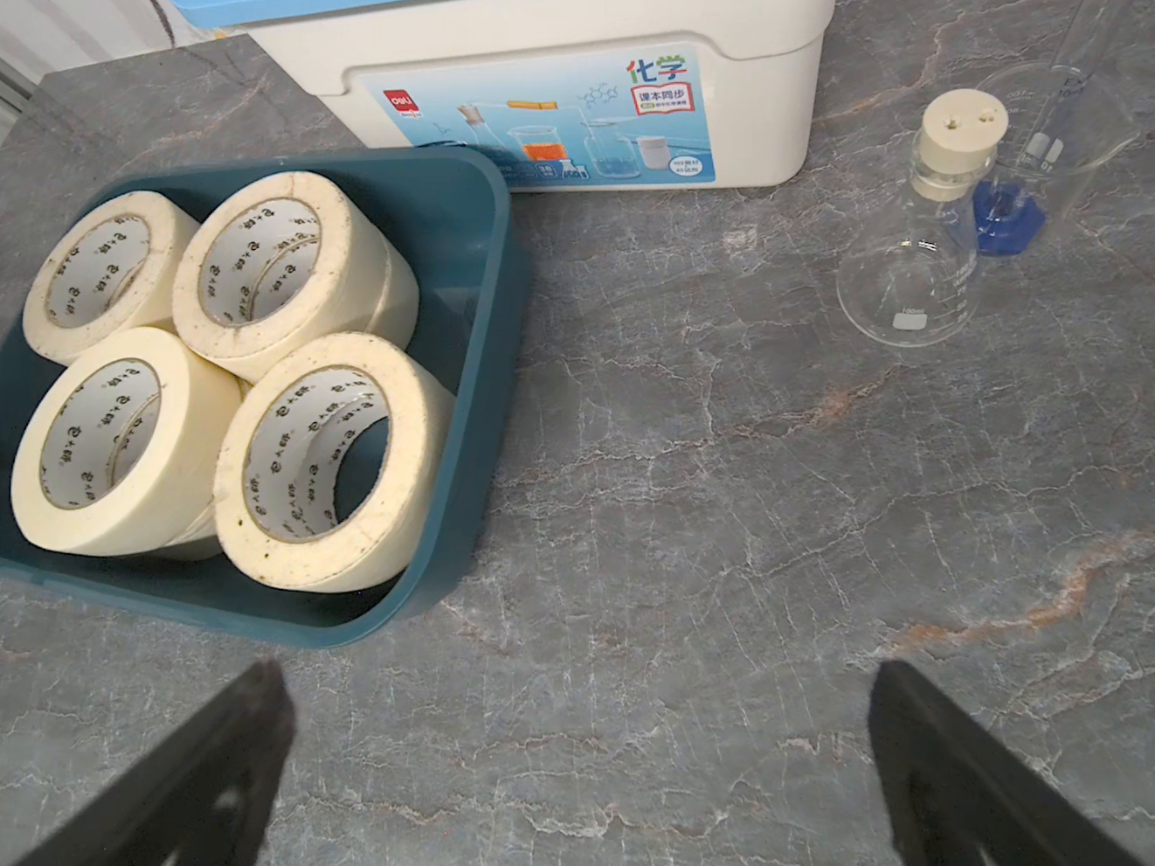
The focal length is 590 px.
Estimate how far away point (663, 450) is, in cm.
30.8
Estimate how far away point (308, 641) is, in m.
0.25
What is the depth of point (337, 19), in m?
0.28
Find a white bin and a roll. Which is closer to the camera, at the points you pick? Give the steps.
White bin: at (616, 66), depth ≈ 27.0 cm
Roll: at (348, 384), depth ≈ 30.5 cm
Compare the depths: 27.0 < 30.5
Answer: white bin
